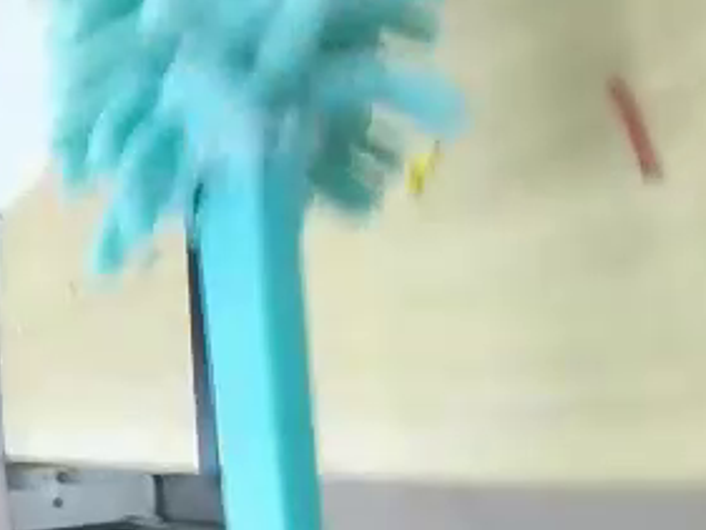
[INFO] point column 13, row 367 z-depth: 0.681 m
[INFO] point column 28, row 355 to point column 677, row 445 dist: 0.541 m
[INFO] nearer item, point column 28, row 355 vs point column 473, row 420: Point column 473, row 420
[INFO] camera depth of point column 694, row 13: 0.213 m
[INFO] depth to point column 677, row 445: 0.214 m
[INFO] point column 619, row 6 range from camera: 0.232 m
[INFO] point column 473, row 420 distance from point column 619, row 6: 0.129 m
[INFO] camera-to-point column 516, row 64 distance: 0.262 m
